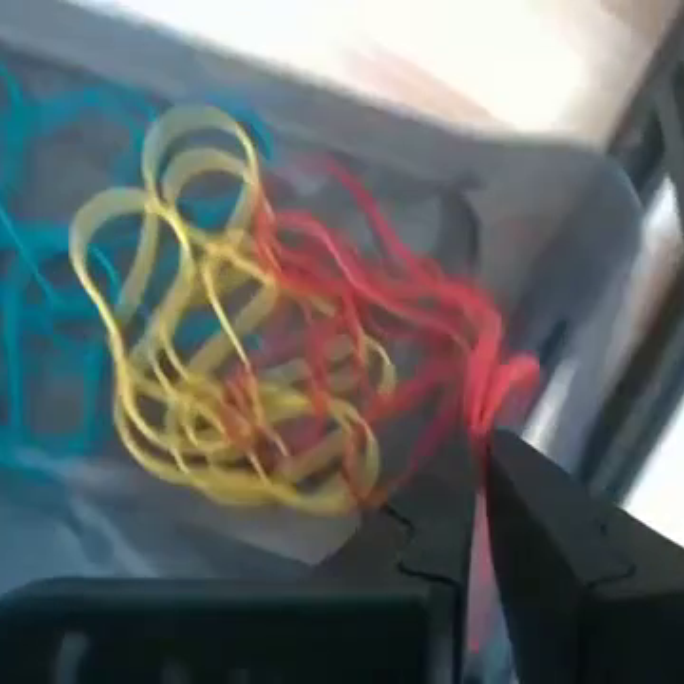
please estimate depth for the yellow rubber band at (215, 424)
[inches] 8.3
